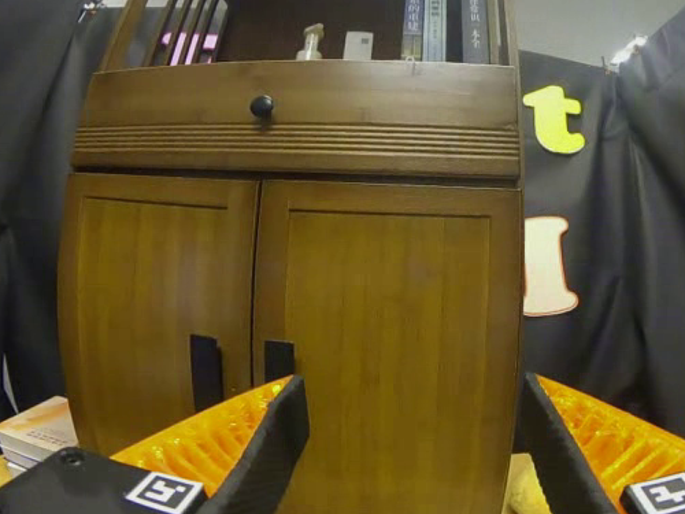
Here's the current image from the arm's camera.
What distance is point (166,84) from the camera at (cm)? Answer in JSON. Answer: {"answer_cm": 47.8}
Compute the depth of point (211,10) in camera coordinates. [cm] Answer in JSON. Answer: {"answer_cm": 78.7}
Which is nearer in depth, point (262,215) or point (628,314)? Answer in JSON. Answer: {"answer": "point (262,215)"}
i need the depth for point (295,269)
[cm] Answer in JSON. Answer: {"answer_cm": 45.3}
